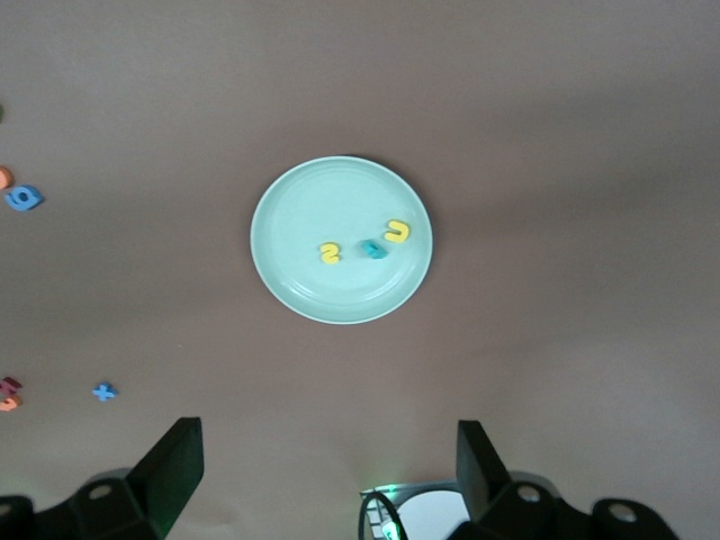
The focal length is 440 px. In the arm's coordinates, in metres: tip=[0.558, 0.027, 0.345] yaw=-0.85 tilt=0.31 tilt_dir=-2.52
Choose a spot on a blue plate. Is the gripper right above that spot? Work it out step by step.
Blue plate: pixel (339, 199)
Going straight down, the gripper lands at: (358, 198)
Offset right in the image ≈ -0.022 m
Offset up in the image ≈ -0.001 m
Image right, in the arm's axes = (cos(yaw), sin(yaw)) = (cos(-0.85), sin(-0.85)) = (0.660, -0.751)
Image up, in the arm's axes = (-sin(yaw), cos(yaw)) = (0.751, 0.660)
Move = offset right · image right + offset up · image up = -0.022 · (0.660, -0.751) + (-0.001) · (0.751, 0.660) = (-0.015, 0.016) m
New position = tip + move = (0.558, 0.027) + (-0.015, 0.016) = (0.543, 0.043) m
Length of the move = √((-0.015)² + 0.016²) = 0.022 m
Lined up (within 0.02 m)? 0.022 ≥ 0.02, so no
